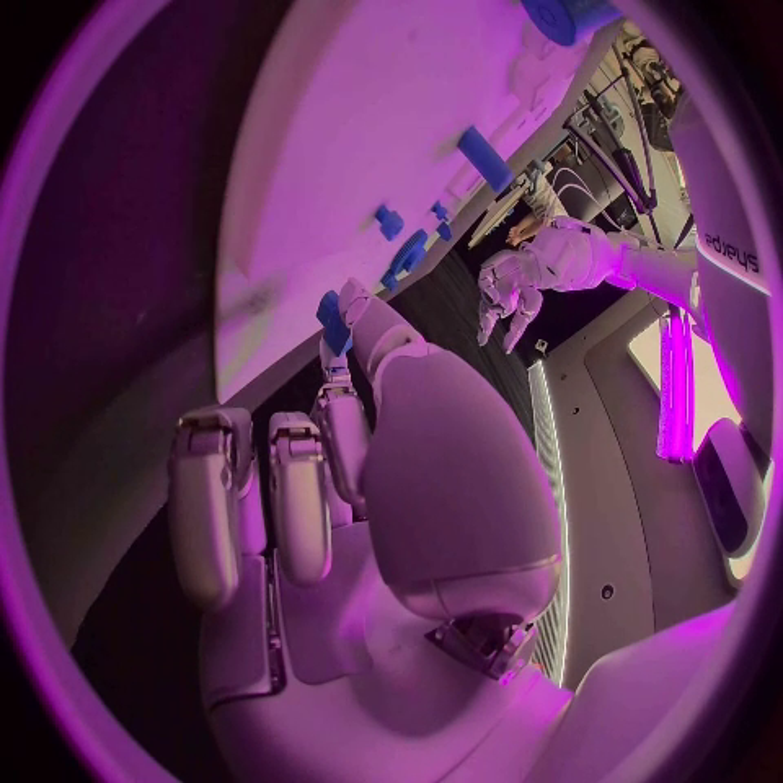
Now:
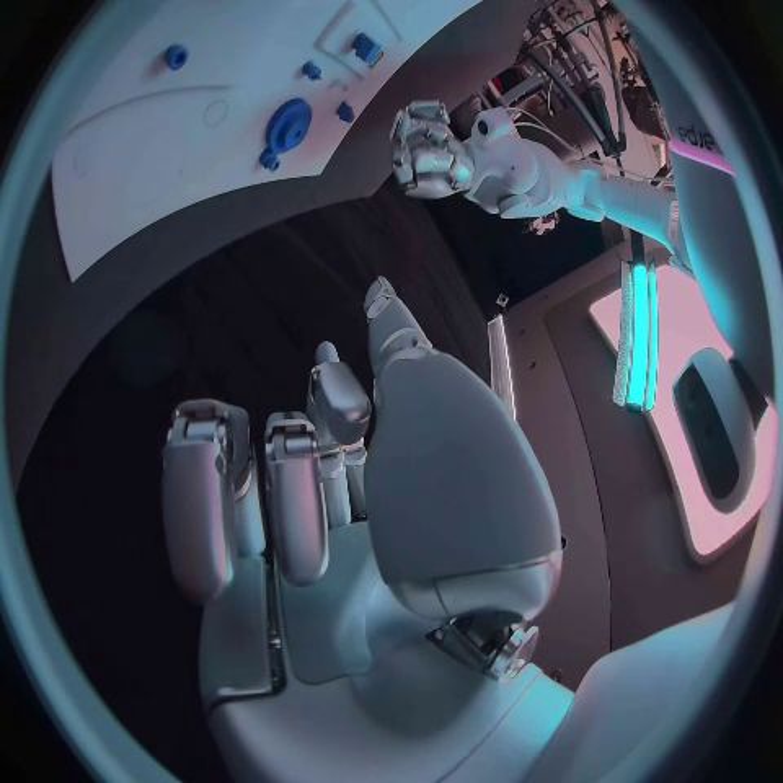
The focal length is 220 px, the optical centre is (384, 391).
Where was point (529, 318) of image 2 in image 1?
[569, 362]
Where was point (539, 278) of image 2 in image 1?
[576, 318]
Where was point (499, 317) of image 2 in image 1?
[539, 362]
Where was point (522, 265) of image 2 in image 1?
[559, 307]
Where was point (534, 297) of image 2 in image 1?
[572, 339]
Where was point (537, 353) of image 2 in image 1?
[579, 397]
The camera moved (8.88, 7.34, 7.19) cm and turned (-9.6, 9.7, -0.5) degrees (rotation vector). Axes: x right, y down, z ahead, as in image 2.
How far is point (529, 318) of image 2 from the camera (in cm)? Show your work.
Same point in image 1: (569, 362)
Lens distortion: too large to triangulate
Depth ≈ 238.1 cm
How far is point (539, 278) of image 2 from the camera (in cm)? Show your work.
Same point in image 1: (576, 318)
Lens distortion: too large to triangulate
Depth ≈ 239.7 cm
